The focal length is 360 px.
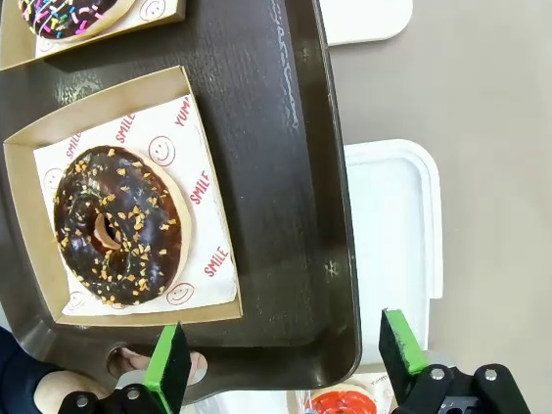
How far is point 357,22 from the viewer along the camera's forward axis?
1.093ft

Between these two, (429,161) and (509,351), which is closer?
(429,161)

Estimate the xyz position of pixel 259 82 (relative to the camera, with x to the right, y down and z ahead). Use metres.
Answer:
(-0.009, -0.069, 0.189)

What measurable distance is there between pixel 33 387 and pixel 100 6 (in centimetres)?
27.0

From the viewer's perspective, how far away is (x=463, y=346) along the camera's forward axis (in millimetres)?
393

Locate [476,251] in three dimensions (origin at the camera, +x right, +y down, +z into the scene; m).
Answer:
(0.235, 0.050, 0.370)

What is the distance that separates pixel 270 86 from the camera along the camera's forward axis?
0.620ft

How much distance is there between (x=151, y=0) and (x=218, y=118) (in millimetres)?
81

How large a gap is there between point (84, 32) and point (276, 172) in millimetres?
139

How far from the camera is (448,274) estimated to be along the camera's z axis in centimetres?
38.0

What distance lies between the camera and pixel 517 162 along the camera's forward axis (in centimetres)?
34.3

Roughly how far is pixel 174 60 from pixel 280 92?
0.066m

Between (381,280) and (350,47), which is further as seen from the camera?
(381,280)

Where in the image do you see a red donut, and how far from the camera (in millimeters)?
(343, 411), 406 millimeters

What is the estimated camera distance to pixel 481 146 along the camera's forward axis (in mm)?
347

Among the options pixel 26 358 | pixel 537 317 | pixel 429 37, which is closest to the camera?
pixel 26 358

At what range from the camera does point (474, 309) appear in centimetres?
38.2

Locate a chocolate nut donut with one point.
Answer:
[119,224]

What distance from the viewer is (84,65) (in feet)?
0.642
